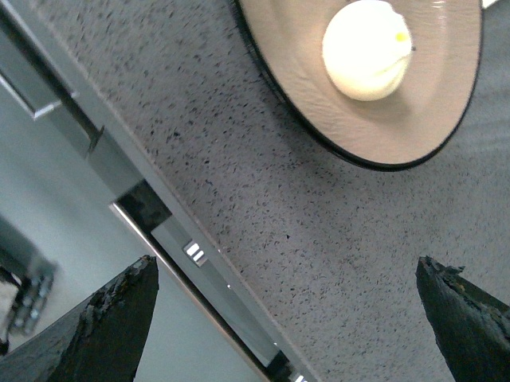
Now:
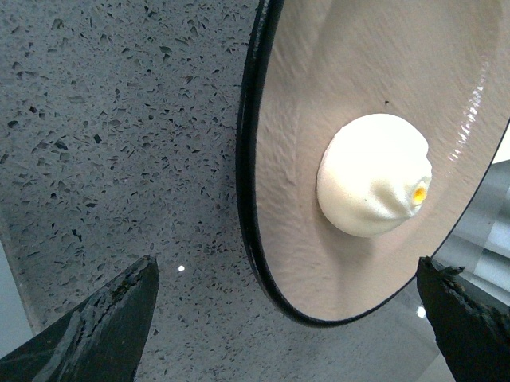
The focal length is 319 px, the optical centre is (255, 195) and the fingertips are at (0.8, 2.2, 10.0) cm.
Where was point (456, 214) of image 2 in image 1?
[473, 44]
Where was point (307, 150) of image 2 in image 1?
[309, 61]
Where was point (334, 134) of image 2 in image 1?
[321, 41]
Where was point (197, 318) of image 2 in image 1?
[311, 220]
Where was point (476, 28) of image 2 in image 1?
out of view
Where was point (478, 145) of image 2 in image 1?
out of view
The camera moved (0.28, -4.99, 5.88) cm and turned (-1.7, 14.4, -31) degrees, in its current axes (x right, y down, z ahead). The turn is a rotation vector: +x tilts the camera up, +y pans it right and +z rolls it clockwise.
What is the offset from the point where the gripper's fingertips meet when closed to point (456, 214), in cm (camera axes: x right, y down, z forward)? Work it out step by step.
Match in image 1: (473, 44)
Lens distortion: small
With the camera's turn undone = (473, 44) rotated by (1.7, -14.4, 31) degrees = (415, 152)
Shift in y = 152 - 214 = -62 px
Pixels from centre = 152 - 195 = -43 px
Depth = (focal length × move down - pixels from centre × move ahead) / shift = (319 × (-4.99) - (-43) × 5.88) / (-62) = (-1591.81 - (-252.84)) / (-62) = -1338.97 / (-62) = 21.6 cm
Right of the camera ≈ 13.8 cm
Down from the camera ≈ 1.3 cm
From the fingertips = (right, down, depth) - fingertips = (13.8, 1.3, 21.6) - (0.8, 2.2, 10.0) = (13.0, -0.9, 11.6) cm
Is that point where the fingertips would close? no
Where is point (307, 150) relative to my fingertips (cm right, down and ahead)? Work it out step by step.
Match in image 1: (309, 61)
Lens distortion: small
With the camera's turn undone = (309, 61) rotated by (1.7, -14.4, 31) degrees = (294, 80)
Shift in y = 80 - 150 = -70 px
Pixels from centre = 80 - 195 = -115 px
Depth = (focal length × move down - pixels from centre × move ahead) / shift = (319 × (-4.99) - (-115) × 5.88) / (-70) = (-1591.81 - (-676.2)) / (-70) = -915.61 / (-70) = 13.1 cm
Right of the camera = (x - centre x) × depth / focal length = (307 - 255) × 13.1 / 319 = 2.1 cm
Down from the camera = (y - centre y) × depth / focal length = (150 - 195) × 13.1 / 319 = -1.8 cm
From the fingertips = (right, down, depth) - fingertips = (2.1, -1.8, 13.1) - (0.8, 2.2, 10.0) = (1.3, -4.0, 3.1) cm
Is that point where the fingertips would close? no
